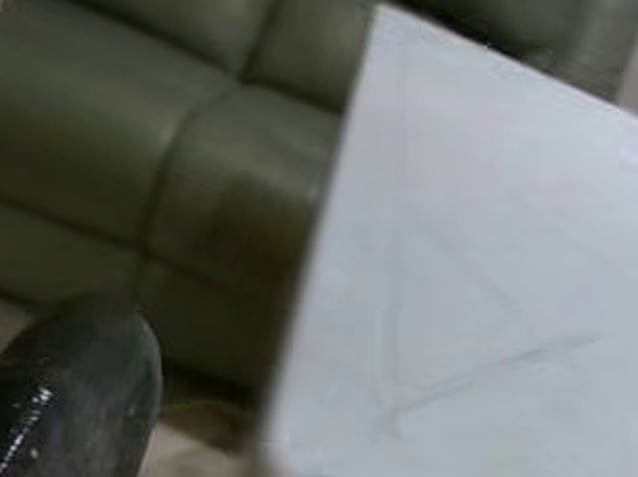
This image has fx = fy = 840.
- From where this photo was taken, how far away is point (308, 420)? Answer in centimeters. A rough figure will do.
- 21 centimetres.
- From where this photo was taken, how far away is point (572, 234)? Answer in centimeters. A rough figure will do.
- 44 centimetres.
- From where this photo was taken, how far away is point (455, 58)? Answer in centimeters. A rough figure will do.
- 69 centimetres.
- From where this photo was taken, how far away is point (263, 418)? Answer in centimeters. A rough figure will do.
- 22 centimetres.
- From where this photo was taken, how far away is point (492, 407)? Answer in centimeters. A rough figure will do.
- 25 centimetres.
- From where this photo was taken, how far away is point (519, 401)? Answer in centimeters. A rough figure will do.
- 26 centimetres.
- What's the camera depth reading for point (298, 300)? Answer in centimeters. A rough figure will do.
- 27 centimetres.
